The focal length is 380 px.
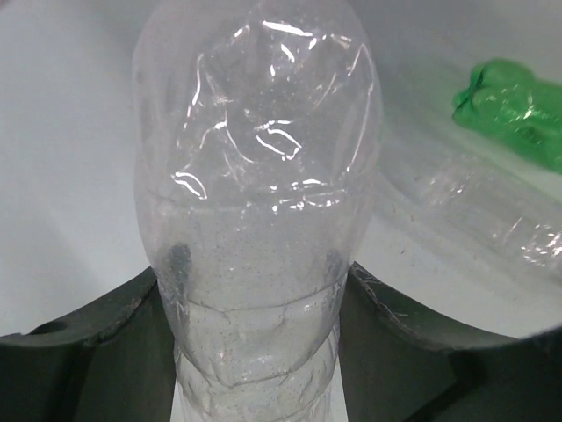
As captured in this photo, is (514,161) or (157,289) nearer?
(157,289)

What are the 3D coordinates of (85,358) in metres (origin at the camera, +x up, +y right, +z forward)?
(-0.024, -0.032, 0.059)

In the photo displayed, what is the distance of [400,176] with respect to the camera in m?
0.351

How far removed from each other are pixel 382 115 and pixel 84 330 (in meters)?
0.334

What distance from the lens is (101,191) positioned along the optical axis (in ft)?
1.280

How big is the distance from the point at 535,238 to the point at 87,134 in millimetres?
447

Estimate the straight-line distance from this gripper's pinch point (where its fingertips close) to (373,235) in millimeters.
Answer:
220

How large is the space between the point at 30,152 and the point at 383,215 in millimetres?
384

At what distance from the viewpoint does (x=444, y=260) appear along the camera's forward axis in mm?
338

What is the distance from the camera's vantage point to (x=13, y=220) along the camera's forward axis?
401 mm

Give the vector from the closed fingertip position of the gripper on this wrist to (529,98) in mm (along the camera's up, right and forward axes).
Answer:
(103, 197, 143)

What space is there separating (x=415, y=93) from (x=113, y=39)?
1.066 feet

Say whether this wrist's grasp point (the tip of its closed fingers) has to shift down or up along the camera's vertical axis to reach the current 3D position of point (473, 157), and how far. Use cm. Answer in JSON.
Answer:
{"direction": "up", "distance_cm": 6.6}

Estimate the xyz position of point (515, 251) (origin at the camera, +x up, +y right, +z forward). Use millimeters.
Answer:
(-35, 202, 331)

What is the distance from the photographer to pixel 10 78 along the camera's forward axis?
1.384 ft

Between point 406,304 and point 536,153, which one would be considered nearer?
point 406,304

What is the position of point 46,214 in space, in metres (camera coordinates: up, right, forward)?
(-0.003, -0.254, 0.396)

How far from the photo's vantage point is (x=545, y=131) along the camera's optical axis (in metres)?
0.298

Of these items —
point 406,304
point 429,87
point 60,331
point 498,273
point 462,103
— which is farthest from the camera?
point 429,87

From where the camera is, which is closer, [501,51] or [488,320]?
[488,320]

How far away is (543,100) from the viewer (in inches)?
11.51

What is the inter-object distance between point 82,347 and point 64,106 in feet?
1.406

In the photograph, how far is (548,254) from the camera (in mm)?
328

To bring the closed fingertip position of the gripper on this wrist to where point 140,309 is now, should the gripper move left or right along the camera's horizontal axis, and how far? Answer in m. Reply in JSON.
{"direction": "left", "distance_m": 0.025}

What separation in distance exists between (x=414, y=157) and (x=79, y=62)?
1.221 feet

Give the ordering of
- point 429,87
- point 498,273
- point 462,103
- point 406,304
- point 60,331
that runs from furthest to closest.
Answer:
point 429,87
point 498,273
point 462,103
point 406,304
point 60,331

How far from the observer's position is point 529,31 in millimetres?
349
